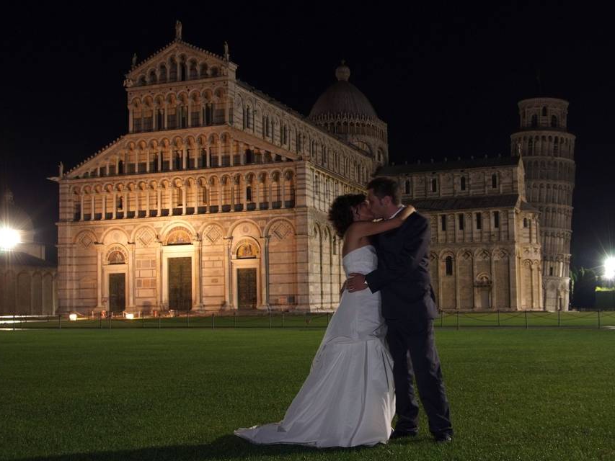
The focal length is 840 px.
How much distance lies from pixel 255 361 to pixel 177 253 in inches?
1854

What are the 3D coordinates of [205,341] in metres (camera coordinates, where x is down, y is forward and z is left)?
(3.70, 28.03, 3.40)

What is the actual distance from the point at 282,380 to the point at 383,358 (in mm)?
5677

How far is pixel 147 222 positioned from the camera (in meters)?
65.7

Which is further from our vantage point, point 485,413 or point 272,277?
point 272,277

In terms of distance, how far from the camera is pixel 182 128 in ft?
213

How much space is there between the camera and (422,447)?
834 cm

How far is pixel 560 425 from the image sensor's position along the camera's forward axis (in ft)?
30.7

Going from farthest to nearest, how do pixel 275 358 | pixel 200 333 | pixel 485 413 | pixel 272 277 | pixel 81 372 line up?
pixel 272 277 → pixel 200 333 → pixel 275 358 → pixel 81 372 → pixel 485 413

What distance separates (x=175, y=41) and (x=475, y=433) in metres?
59.5

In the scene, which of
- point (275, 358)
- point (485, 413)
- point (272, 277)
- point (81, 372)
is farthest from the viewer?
point (272, 277)

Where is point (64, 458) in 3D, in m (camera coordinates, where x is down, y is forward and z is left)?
(2.18, 8.08, 2.32)

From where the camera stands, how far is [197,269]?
2528 inches

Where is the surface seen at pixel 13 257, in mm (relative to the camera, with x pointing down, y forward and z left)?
(2500, 78185, 27195)

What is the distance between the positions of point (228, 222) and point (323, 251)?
7.73m

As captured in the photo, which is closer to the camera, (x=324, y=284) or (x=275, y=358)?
(x=275, y=358)

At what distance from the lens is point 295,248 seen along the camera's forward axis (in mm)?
61854

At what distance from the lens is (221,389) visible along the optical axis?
13.3 metres

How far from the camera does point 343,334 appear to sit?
9.10 metres

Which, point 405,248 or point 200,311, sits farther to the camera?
point 200,311

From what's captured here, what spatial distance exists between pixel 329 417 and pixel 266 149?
55067 mm

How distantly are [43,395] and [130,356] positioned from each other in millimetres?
8184

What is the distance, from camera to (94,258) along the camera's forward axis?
67155 mm
